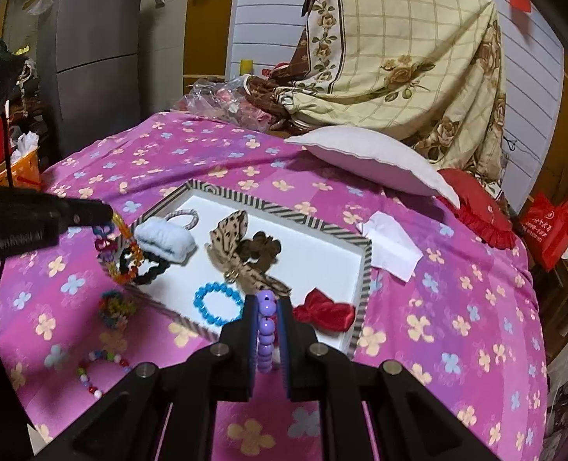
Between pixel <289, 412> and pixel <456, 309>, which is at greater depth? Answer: pixel <456, 309>
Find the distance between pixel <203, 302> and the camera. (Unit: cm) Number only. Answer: 26.5
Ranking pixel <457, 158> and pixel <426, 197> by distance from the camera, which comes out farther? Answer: pixel <457, 158>
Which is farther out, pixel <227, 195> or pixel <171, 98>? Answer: pixel <171, 98>
